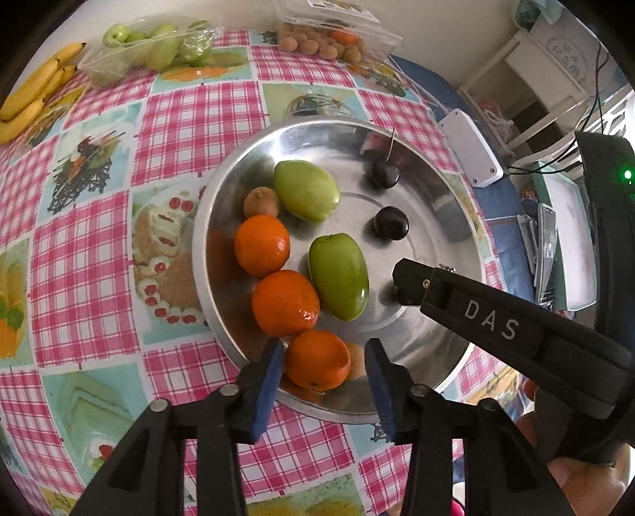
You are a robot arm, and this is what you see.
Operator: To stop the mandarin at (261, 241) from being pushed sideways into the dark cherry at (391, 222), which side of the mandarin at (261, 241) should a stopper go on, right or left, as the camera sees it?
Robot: Right
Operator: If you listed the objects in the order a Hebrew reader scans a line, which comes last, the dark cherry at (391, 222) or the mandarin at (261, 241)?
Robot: The mandarin
